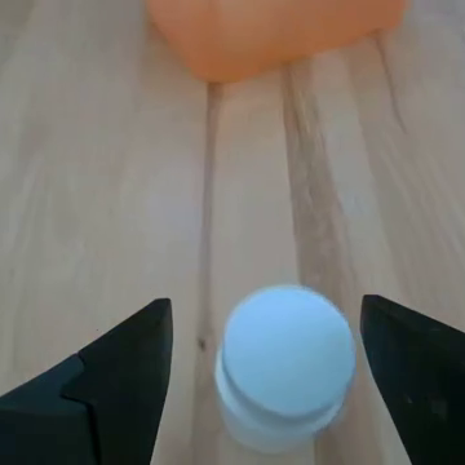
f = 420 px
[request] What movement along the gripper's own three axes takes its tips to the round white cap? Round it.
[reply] 1 cm to the right, 1 cm down and 0 cm forward.
